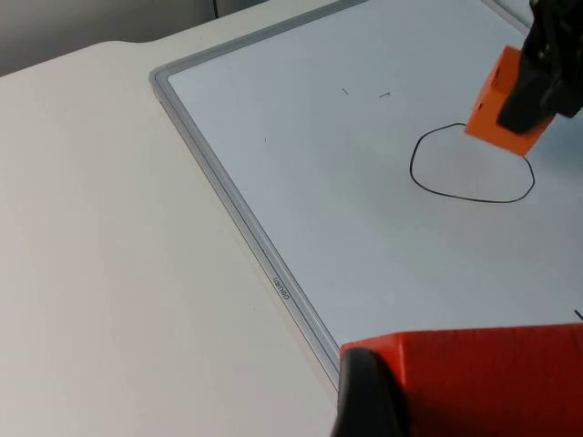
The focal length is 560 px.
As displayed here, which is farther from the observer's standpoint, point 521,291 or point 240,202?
point 240,202

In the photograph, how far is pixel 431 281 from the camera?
0.443 m

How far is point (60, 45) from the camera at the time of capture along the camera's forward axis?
0.657 m

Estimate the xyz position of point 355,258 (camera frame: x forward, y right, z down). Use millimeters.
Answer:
(457, 50, 24)

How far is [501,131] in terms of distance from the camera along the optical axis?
42.4 centimetres

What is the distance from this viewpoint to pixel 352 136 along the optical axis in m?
0.532

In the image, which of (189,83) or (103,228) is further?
(189,83)

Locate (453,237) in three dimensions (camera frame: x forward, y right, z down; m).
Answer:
(0.466, 0.132, 0.007)

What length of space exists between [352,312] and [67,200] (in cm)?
27.2

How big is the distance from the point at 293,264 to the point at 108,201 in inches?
7.02

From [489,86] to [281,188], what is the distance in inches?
7.53

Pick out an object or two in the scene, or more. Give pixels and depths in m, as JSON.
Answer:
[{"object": "drawn circle", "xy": [471, 162], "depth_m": 0.509}, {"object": "whiteboard", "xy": [301, 173], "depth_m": 0.509}]

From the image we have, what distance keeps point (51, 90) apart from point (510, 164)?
0.460 metres

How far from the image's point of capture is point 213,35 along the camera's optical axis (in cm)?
62.8

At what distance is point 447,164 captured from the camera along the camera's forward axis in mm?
508

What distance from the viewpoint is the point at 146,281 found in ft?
1.485

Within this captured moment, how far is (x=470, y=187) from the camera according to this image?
49.3 cm

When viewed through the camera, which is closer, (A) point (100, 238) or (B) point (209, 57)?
(A) point (100, 238)
